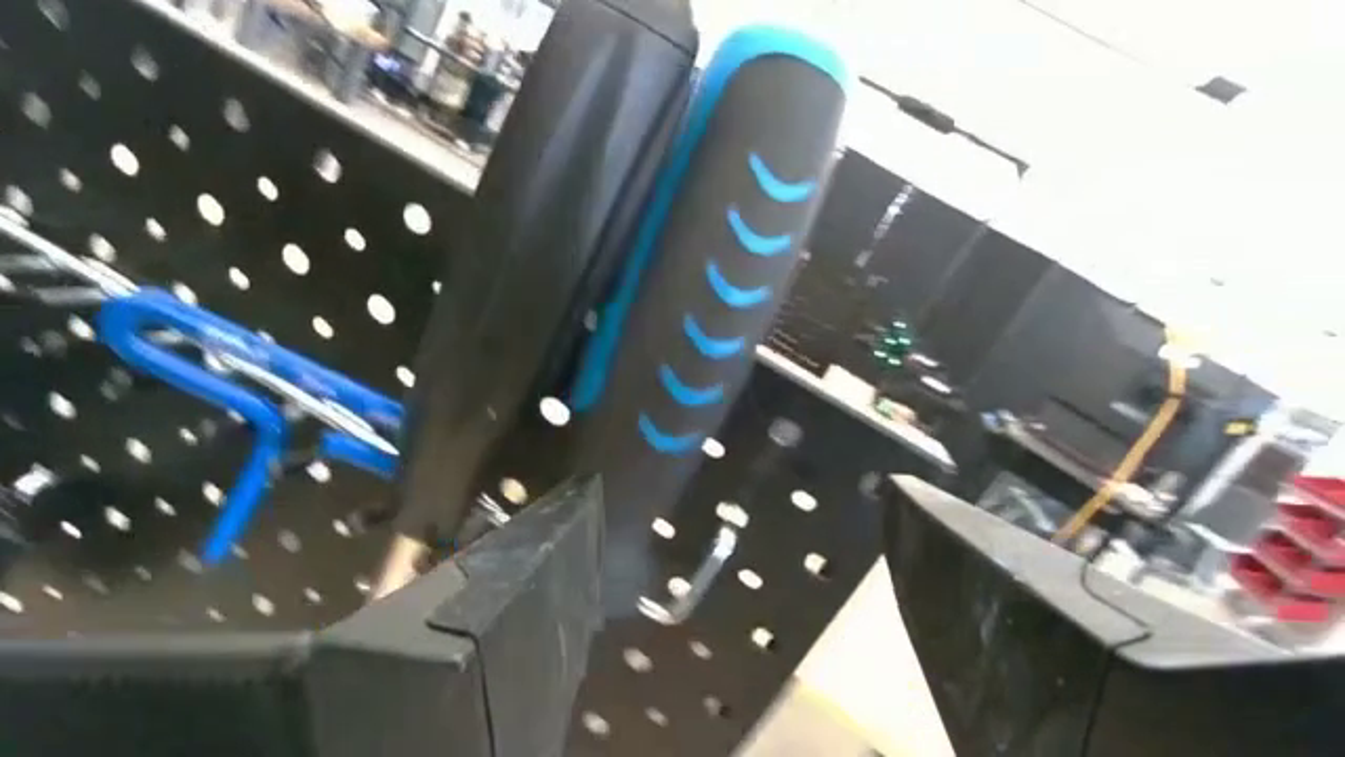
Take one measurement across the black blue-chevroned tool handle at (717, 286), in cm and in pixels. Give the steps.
Real size ~ 2.9 cm
Opposite edges: (632, 249), (777, 312)
Apparent size = sqrt((777 - 632)**2 + (312 - 249)**2) = 158 px
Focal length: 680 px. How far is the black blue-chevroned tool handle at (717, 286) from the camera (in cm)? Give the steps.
Distance = focal length * real size / apparent size = 680 * 2.9 / 158 = 12.5 cm
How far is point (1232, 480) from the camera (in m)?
2.31
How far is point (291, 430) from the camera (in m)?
0.16
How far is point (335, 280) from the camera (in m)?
0.17
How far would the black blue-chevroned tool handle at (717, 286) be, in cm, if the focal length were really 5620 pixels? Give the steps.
Distance = focal length * real size / apparent size = 5620 * 2.9 / 158 = 103.2 cm
